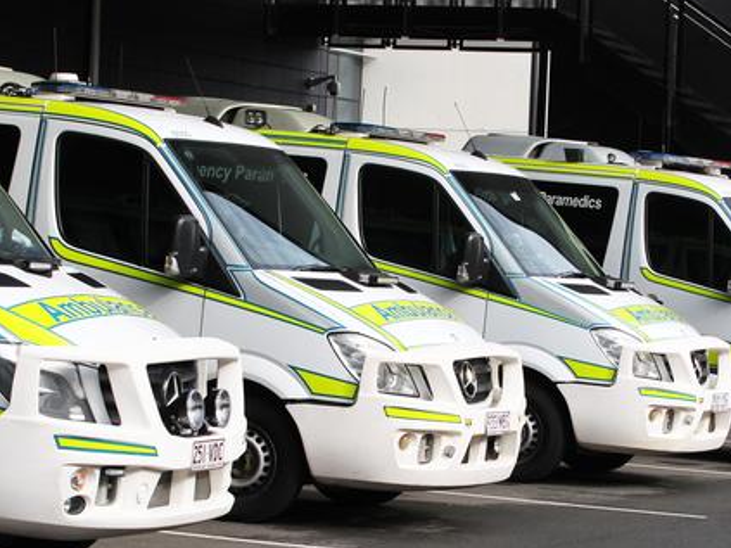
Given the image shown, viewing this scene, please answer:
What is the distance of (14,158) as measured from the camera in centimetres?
1150

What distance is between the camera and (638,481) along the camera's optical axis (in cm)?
1464

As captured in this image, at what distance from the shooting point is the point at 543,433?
533 inches

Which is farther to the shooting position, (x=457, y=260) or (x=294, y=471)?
(x=457, y=260)

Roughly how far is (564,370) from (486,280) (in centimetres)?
77

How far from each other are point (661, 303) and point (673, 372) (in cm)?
120

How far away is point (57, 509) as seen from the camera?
8061 millimetres

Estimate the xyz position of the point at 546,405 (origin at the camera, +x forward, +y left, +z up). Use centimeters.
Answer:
(1348, -117, -85)

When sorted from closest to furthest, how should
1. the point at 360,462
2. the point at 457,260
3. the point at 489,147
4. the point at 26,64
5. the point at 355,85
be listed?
1. the point at 360,462
2. the point at 457,260
3. the point at 489,147
4. the point at 26,64
5. the point at 355,85

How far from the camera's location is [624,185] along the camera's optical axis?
52.1ft

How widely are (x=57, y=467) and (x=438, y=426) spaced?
3.06m

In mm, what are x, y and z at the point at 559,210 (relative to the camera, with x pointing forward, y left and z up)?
(15886, -1474, 487)

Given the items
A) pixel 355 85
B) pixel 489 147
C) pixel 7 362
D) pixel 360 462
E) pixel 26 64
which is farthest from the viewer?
pixel 355 85

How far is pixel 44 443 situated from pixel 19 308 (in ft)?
2.34

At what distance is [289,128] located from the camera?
1587 centimetres

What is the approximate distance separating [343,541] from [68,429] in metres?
2.92

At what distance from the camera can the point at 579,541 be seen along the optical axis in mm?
11150

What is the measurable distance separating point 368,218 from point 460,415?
110 inches

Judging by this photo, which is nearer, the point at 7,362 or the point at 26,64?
the point at 7,362

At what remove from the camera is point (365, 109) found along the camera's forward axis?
35734 mm

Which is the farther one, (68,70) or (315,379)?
(68,70)

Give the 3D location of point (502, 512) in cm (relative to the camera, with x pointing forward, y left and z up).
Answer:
(1227, -80, -140)

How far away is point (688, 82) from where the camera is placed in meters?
26.3
